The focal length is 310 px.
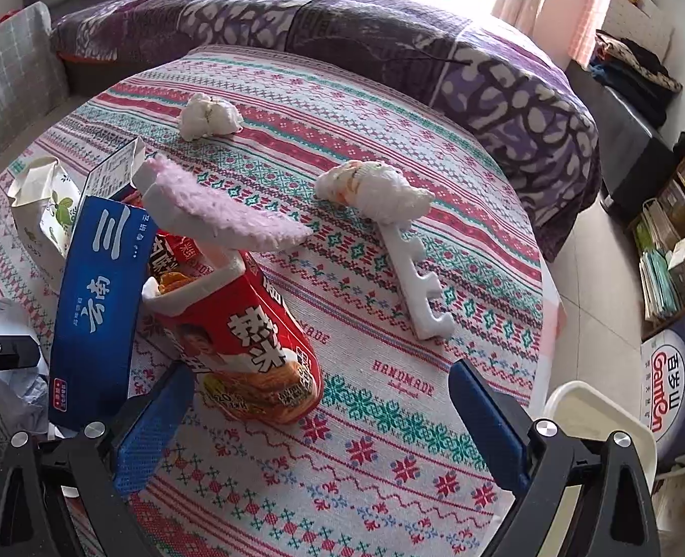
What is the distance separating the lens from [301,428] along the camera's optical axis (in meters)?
0.152

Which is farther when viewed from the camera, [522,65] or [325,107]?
[522,65]

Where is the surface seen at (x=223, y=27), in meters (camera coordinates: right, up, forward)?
(-0.214, 0.471, 0.413)

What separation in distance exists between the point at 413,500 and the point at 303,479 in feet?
0.205

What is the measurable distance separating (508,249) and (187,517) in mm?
306

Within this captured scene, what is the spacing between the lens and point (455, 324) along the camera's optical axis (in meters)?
0.197

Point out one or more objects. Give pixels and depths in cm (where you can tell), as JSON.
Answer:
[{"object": "red noodle cup", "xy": [253, 347], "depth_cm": 11.0}, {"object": "white bin", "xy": [598, 418]}, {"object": "tall blue box", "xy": [96, 311], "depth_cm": 9.6}, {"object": "purple bed", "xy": [476, 72], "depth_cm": 35.1}]

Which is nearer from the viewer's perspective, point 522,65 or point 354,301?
point 354,301

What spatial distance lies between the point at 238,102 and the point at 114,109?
0.180 m

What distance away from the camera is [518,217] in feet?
0.974

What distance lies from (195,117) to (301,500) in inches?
11.95

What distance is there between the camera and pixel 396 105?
0.335m

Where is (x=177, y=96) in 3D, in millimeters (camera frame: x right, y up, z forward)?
(-192, 216, 286)

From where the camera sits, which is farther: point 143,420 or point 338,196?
point 338,196

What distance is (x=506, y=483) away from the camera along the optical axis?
0.063 metres

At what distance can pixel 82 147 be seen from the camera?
0.231 m

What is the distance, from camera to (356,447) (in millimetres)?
151

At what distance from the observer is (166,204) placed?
0.070 m
